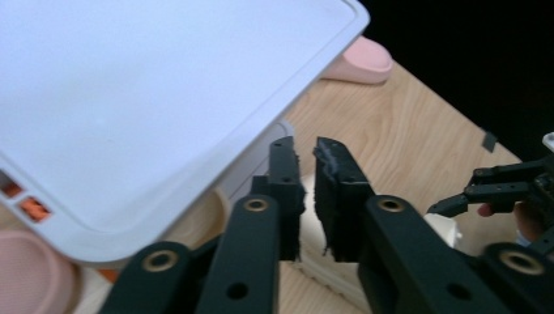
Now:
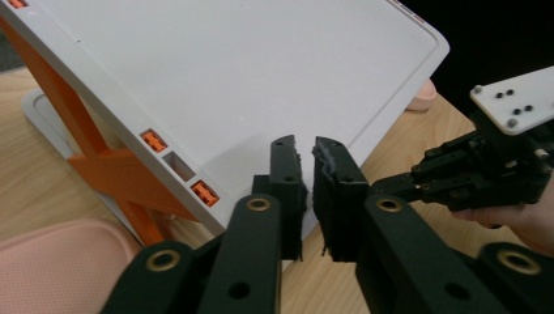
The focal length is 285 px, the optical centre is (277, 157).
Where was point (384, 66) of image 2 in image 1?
[289, 44]
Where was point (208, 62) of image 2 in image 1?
[65, 59]
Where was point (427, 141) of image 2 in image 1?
[384, 115]
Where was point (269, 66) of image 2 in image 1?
[145, 56]
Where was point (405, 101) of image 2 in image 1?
[306, 82]
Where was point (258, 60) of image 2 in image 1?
[130, 52]
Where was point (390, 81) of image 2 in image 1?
[293, 61]
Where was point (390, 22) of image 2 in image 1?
out of view
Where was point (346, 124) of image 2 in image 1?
[231, 114]
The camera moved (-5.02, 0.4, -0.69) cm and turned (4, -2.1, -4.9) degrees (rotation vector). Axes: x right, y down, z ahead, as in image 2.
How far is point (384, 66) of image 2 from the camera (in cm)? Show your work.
In image 1: (289, 44)
Lens distortion: small
With the camera's turn undone = (289, 44) rotated by (-4, 2.1, 4.9) degrees = (308, 68)
Shift in x = 308 - 384 = -76 px
Pixels from centre = 308 - 277 = 31 px
Depth = (focal length * move right - pixels from centre * move ahead) / shift = (285 * (-5.02) - 31 * (-0.69)) / (-76) = (-1430.7 - (-21.39)) / (-76) = -1409.31 / (-76) = 18.5 cm
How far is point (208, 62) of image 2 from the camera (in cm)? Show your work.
In image 1: (65, 59)
Lens distortion: small
With the camera's turn undone = (65, 59) rotated by (-4, 2.1, 4.9) degrees = (93, 67)
Shift in x = 93 - 208 = -115 px
Pixels from centre = 93 - 277 = -184 px
Depth = (focal length * move right - pixels from centre * move ahead) / shift = (285 * (-5.02) - (-184) * (-0.69)) / (-115) = (-1430.7 - 126.96) / (-115) = -1557.66 / (-115) = 13.5 cm
